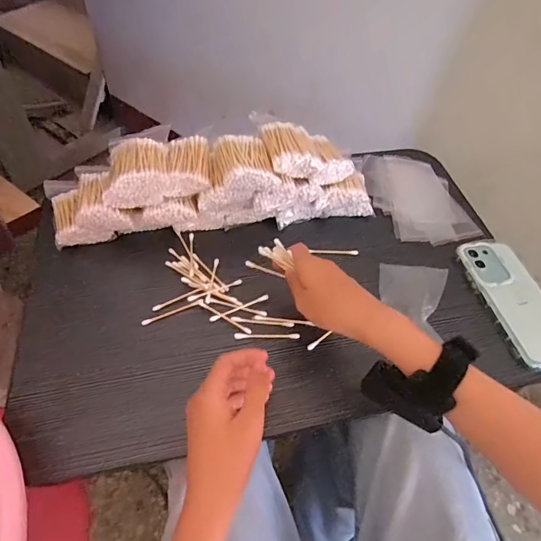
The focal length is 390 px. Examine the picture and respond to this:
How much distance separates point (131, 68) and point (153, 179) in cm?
84.7

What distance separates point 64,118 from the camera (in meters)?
1.301

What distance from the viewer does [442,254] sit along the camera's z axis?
1.649ft

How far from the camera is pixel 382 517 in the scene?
15.42 inches

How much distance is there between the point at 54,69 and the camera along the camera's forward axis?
52.11 inches

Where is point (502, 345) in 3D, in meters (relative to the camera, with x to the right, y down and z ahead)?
(0.257, 0.083, 0.434)

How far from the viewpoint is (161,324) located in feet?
1.714

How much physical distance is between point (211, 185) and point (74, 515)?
366 millimetres

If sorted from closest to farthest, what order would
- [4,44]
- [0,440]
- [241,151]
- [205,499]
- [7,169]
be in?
1. [205,499]
2. [0,440]
3. [241,151]
4. [7,169]
5. [4,44]

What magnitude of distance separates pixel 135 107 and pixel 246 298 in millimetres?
950

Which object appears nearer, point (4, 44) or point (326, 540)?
point (326, 540)

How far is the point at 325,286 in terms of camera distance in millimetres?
343

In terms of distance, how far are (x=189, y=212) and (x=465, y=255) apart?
0.344 meters

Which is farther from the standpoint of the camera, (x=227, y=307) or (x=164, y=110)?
(x=164, y=110)

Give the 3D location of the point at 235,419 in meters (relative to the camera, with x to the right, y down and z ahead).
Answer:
(-0.027, 0.115, 0.303)

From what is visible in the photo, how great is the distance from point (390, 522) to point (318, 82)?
71.3cm

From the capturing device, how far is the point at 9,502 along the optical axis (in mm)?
289

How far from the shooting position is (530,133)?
2.085 feet

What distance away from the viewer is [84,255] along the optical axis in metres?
0.500

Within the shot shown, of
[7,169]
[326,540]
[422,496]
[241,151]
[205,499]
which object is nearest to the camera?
[205,499]

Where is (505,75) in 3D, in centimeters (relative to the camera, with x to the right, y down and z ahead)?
(37.0, -30.8, 61.7)

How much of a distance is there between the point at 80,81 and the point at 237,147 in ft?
3.756

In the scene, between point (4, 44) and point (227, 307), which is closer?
point (227, 307)
